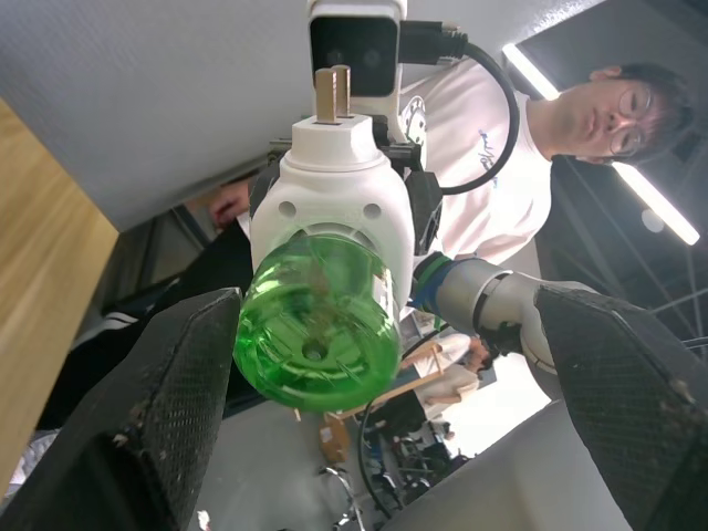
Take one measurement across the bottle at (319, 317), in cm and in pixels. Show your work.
Actual size ≈ 4.6 cm
Endpoints: (313, 411), (326, 232)
Size in the image = √((326 - 313)² + (411 - 232)²) = 179 px
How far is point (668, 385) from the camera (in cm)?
6.2
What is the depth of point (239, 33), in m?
0.649
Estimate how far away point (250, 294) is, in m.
0.104
